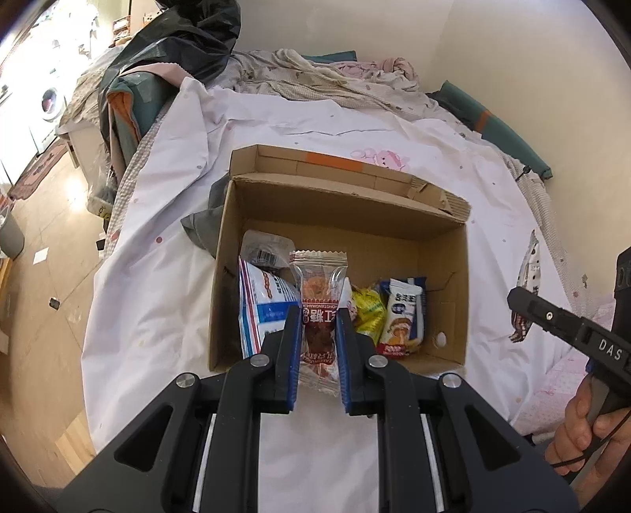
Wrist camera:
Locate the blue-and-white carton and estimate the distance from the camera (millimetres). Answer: I don't see the blue-and-white carton anywhere in the frame.
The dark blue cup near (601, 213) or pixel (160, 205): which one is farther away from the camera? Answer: This photo doesn't show any dark blue cup.
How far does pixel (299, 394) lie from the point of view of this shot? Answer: 254mm
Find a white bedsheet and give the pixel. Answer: (158, 284)
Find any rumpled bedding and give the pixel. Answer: (316, 75)
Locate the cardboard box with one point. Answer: (343, 221)
